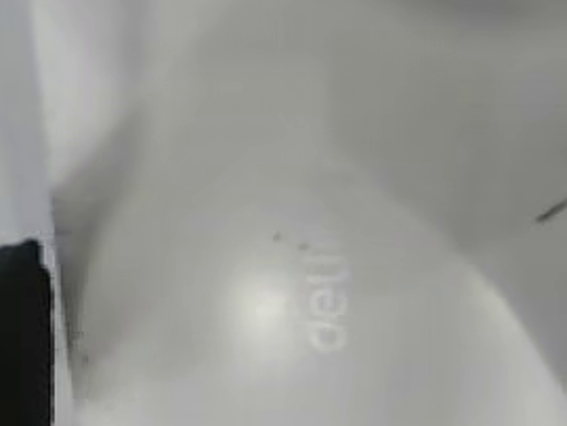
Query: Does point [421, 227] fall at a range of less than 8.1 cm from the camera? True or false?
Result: False.
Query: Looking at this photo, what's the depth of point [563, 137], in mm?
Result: 104
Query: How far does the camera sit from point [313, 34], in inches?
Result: 4.0
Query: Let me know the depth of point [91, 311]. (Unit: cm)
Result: 12.2
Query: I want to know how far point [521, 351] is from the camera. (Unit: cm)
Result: 11.8
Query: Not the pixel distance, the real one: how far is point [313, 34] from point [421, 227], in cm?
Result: 2.4
